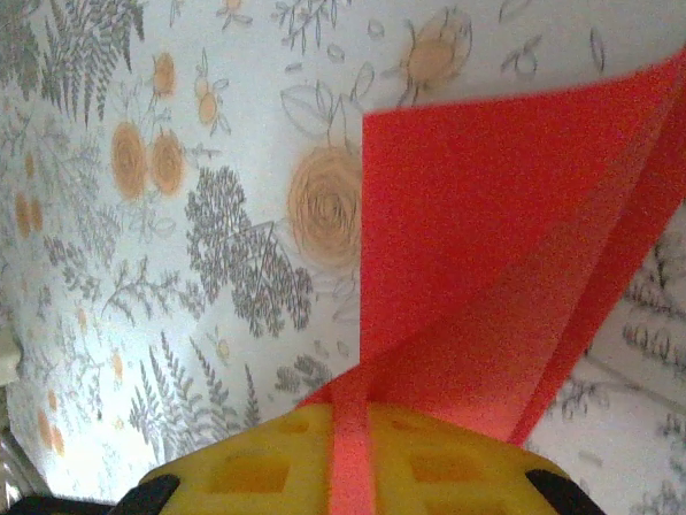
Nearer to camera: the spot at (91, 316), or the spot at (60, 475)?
the spot at (91, 316)
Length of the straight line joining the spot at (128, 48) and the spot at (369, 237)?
6.9 inches
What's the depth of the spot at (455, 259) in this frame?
4.4 inches
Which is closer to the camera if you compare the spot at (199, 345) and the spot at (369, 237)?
the spot at (369, 237)
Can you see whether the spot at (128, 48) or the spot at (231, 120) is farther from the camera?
the spot at (128, 48)
